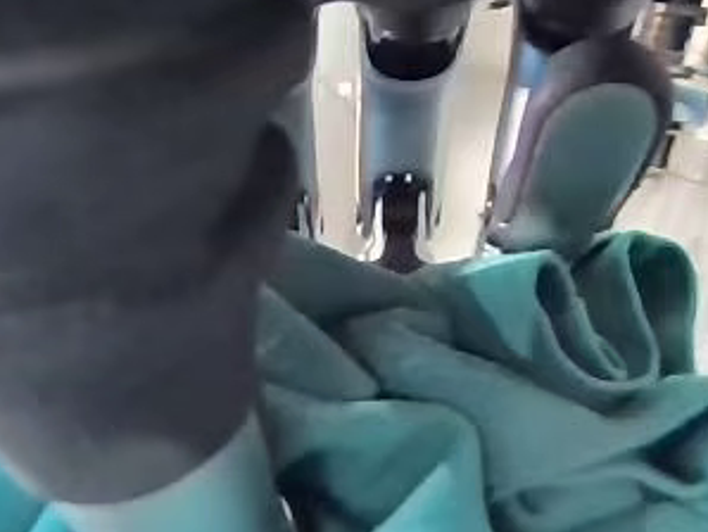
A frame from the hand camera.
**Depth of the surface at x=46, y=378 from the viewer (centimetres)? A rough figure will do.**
Approx. 6 centimetres.

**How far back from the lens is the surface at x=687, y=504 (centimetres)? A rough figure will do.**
Approx. 10 centimetres.

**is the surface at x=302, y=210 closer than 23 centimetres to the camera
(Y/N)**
Y.

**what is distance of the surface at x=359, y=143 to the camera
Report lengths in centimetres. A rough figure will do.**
Approx. 13 centimetres.

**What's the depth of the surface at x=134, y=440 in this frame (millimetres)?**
Approx. 67 millimetres.

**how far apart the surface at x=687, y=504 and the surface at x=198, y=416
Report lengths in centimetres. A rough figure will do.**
Approx. 7 centimetres.

